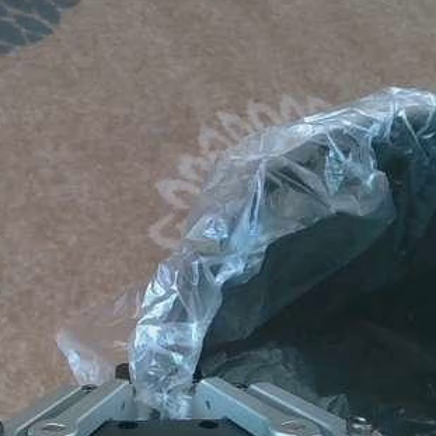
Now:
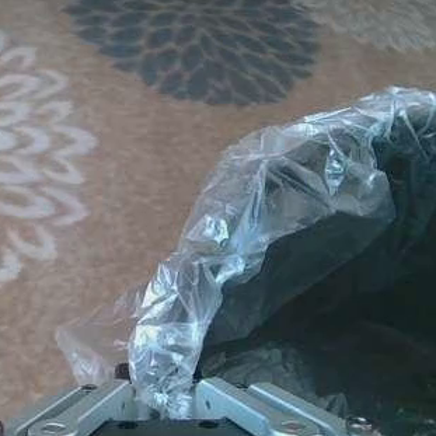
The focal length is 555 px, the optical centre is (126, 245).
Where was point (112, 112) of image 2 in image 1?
out of view
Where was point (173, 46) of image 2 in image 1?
out of view
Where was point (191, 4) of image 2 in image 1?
out of view
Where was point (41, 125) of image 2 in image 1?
out of view
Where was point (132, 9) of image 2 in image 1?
out of view
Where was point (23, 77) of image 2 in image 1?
out of view
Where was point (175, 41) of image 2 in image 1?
out of view
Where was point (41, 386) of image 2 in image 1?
out of view
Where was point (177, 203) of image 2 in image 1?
out of view
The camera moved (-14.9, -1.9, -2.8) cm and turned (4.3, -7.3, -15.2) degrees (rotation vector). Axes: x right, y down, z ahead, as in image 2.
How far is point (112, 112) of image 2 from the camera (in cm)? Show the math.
Same point in image 1: out of view, so can't triangulate
Depth ≈ 65.0 cm
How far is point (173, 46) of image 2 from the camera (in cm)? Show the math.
Same point in image 1: out of view, so can't triangulate
Depth ≈ 73.3 cm
